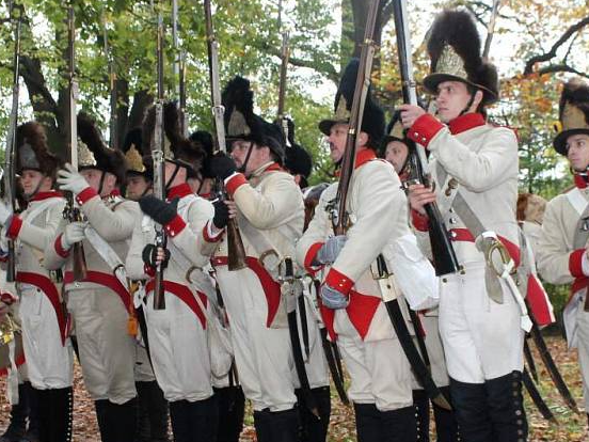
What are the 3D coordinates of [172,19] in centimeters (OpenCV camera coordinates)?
(-118, -194, 1044)

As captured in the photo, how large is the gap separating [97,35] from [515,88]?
8426mm

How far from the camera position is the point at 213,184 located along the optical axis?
348 inches

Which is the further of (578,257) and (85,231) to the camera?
(85,231)

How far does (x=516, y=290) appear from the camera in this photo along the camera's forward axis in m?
5.66

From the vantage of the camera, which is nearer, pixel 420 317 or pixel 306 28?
pixel 420 317

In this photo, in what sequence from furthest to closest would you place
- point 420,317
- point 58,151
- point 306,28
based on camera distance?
point 306,28
point 58,151
point 420,317

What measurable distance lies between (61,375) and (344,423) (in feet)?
11.4

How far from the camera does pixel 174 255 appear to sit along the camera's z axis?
25.2 ft

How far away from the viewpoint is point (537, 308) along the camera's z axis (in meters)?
6.07

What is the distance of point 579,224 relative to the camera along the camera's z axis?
6456 millimetres

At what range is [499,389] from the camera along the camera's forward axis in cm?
559

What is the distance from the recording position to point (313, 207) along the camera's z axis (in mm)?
8722

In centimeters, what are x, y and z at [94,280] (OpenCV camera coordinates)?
(-153, 45, 824)

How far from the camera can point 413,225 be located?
20.9 ft

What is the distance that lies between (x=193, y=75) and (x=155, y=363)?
7096mm

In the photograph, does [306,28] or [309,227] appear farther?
[306,28]

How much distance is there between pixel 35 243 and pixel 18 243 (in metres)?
0.40

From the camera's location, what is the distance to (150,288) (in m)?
7.67

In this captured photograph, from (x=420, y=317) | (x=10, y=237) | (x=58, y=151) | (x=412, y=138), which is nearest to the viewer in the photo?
(x=412, y=138)

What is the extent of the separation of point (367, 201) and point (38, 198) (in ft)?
11.4

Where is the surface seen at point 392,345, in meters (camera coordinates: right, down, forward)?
(0.57, 0.72, 6.24)

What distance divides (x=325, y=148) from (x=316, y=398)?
17942 mm
